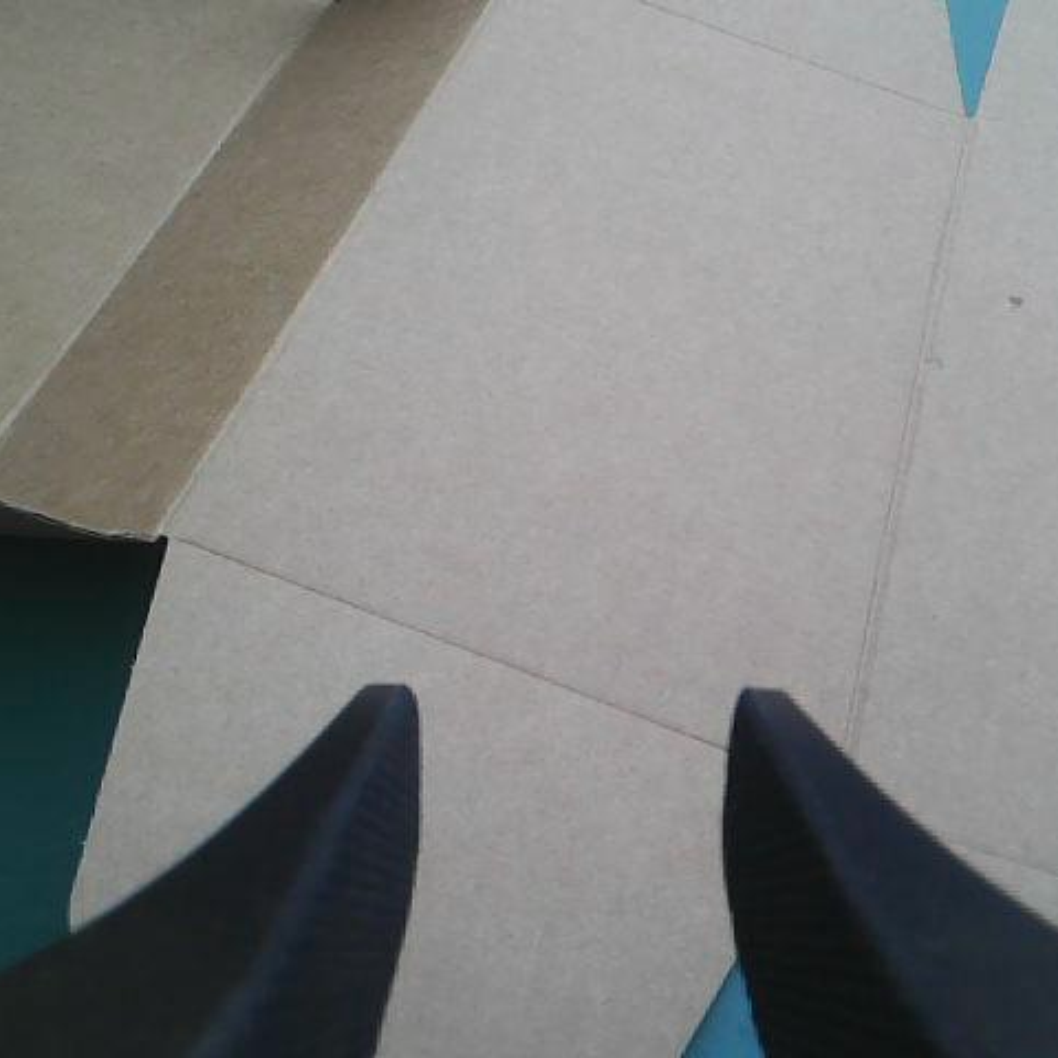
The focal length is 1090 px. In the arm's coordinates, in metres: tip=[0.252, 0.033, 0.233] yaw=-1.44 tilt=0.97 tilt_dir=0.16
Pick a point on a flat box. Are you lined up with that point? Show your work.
Flat box: at (631, 331)
Going straight down, the gripper lands at: (590, 1007)
Offset right in the picture ≈ 0.015 m
Offset up in the picture ≈ 0.203 m
Picture right, in the arm's axes = (cos(yaw), sin(yaw)) = (cos(-1.44), sin(-1.44)) = (0.130, -0.991)
Picture up, in the arm's axes = (-sin(yaw), cos(yaw)) = (0.991, 0.130)
Move = offset right × picture right + offset up × picture up = 0.015 × (0.130, -0.991) + 0.203 × (0.991, 0.130) = (0.203, 0.012) m
Goal = tip + move = (0.252, 0.033) + (0.203, 0.012) = (0.455, 0.045) m
Length of the move = √(0.203² + 0.012²) = 0.203 m
Lined up (within 0.02 m)? 0.203 ≥ 0.02, so no
